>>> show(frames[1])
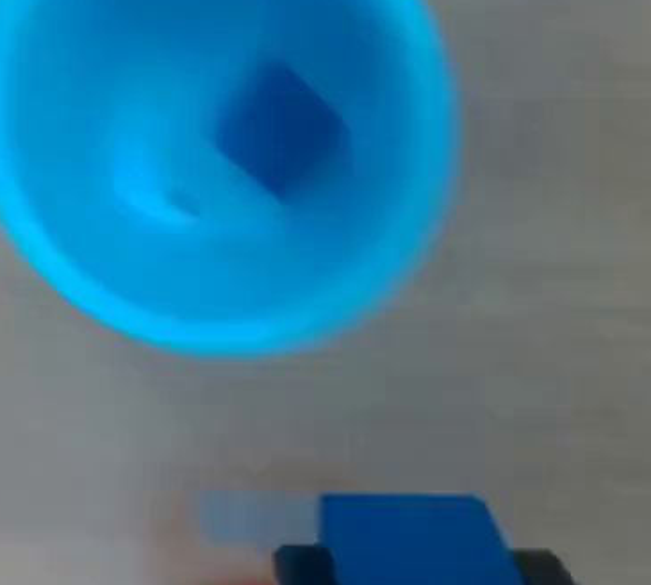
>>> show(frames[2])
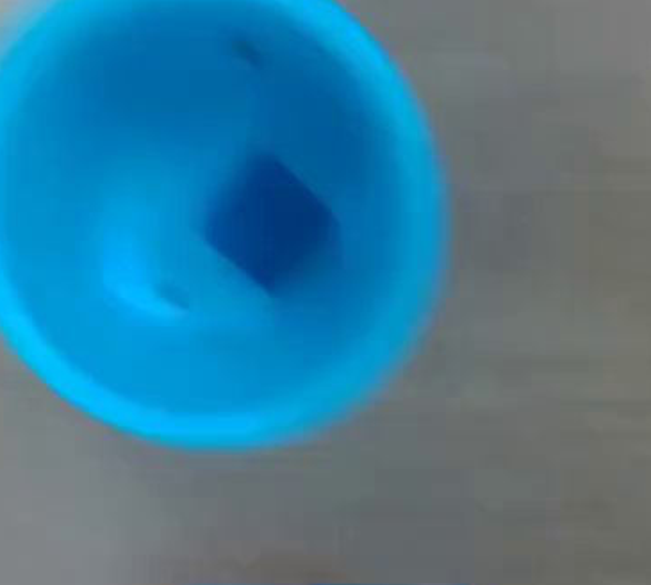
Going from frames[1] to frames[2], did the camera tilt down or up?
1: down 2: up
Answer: 2
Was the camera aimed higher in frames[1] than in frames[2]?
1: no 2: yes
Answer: 1
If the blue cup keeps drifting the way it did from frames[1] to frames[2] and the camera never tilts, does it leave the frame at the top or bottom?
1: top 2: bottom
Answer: 2
